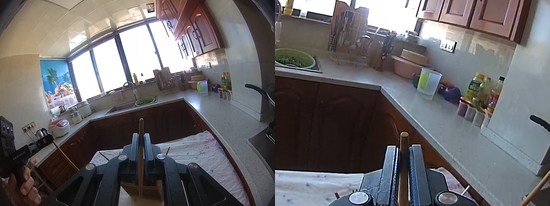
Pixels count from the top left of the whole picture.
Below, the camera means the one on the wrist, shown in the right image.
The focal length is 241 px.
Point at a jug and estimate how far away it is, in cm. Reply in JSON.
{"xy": [428, 80], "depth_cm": 138.6}
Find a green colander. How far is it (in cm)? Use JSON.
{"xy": [292, 58], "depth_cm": 142.3}
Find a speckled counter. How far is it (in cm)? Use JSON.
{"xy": [452, 132], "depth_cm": 101.8}
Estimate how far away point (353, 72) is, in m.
1.55
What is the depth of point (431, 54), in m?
2.02
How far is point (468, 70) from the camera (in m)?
1.57
